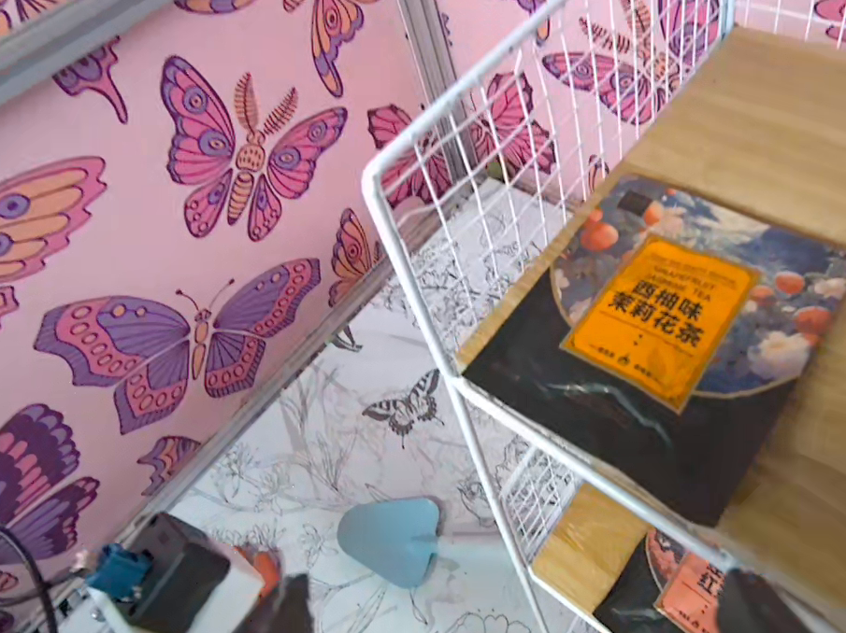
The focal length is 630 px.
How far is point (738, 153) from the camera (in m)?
0.22
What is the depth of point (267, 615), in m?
0.08
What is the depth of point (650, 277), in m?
0.19
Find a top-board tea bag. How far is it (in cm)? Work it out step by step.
Location: (672, 329)
Endpoints: (558, 254), (788, 395)
Size in pixels = √((788 - 558)² + (395 - 254)²) = 270 px
Physical size ≈ 7.7 cm
Depth = focal length · physical size / size in pixels = 630 · 7.7 / 270 = 18.0 cm
